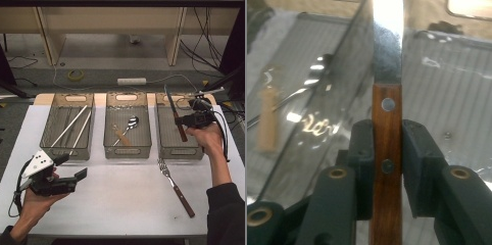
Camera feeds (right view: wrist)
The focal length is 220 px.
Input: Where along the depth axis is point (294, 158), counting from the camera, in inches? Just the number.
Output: 7.2
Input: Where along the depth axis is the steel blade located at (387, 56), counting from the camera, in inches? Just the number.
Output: 3.4
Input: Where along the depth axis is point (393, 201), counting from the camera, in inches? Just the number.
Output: 3.3
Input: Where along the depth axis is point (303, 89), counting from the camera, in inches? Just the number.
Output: 11.2
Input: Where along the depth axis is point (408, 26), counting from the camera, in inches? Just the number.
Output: 10.6
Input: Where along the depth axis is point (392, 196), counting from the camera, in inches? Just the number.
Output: 3.3
